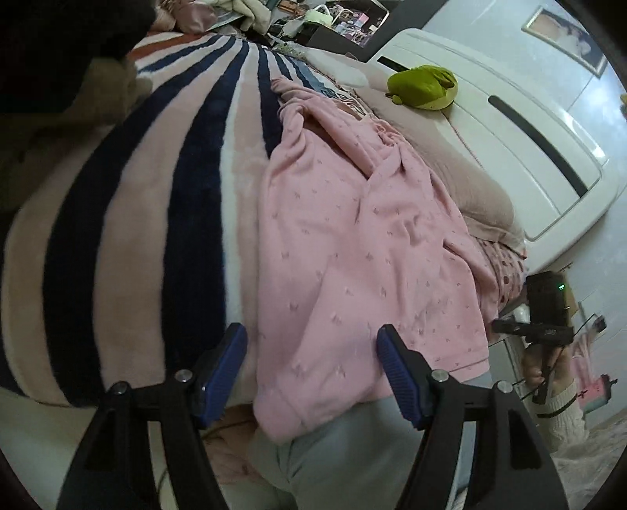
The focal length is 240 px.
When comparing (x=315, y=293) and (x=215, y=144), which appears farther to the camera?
(x=215, y=144)

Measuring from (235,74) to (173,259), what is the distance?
439 millimetres

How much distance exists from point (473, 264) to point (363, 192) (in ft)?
0.553

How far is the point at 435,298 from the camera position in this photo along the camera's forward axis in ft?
0.613

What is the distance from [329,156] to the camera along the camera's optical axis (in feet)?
0.746

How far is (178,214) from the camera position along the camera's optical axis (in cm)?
11.7

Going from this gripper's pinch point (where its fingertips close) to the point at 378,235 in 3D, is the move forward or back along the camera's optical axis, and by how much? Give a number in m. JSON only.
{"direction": "forward", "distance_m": 0.042}

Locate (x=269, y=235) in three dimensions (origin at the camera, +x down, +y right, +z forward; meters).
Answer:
(-0.017, -0.025, 0.136)

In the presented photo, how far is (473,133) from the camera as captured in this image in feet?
2.206

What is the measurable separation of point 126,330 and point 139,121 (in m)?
0.177

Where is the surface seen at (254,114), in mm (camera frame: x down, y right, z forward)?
(-179, -68, 240)

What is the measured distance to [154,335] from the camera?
8.9cm

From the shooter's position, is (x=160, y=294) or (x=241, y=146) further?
(x=241, y=146)

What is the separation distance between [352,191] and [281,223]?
0.095 m

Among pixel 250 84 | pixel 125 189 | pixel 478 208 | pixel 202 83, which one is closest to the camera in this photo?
pixel 125 189

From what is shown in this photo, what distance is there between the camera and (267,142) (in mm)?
211

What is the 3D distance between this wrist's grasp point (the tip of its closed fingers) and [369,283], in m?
0.044

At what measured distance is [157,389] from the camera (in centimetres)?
6.5

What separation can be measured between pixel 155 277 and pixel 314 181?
139 millimetres

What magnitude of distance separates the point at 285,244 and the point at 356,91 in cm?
83.7

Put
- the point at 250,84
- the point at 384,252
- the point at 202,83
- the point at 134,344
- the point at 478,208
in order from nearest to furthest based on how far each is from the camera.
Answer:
the point at 134,344 < the point at 384,252 < the point at 202,83 < the point at 250,84 < the point at 478,208

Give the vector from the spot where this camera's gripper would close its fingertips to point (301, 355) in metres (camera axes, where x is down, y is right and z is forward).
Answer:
(0.004, -0.004, -0.033)

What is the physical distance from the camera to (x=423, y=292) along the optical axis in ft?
0.566

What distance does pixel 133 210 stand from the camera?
0.102 metres

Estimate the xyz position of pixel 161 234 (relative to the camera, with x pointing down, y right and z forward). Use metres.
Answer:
(-0.016, -0.078, 0.106)

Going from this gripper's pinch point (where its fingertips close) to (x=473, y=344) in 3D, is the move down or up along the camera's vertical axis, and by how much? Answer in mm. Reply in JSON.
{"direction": "down", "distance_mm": 39}

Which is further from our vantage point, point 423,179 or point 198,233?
point 423,179
